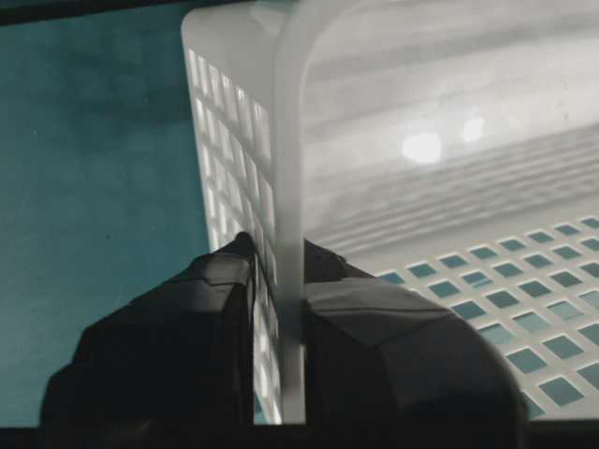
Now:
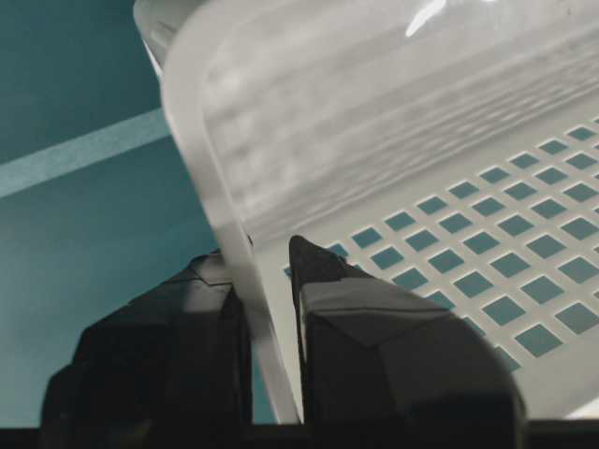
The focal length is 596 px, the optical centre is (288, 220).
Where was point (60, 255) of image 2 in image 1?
out of view
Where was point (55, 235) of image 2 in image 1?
out of view
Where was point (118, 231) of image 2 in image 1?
out of view
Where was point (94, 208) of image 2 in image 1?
out of view
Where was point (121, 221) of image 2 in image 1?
out of view
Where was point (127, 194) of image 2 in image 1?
out of view
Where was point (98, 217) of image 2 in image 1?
out of view
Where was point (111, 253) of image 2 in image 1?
out of view
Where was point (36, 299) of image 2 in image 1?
out of view
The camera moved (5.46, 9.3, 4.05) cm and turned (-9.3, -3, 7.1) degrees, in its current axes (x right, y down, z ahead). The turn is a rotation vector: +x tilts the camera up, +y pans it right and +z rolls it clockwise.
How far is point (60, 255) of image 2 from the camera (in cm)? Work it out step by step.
Match in image 1: out of view, so can't triangulate
Depth: about 25.8 cm
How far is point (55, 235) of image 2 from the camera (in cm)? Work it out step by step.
Match in image 1: out of view, so can't triangulate
Depth: about 25.4 cm
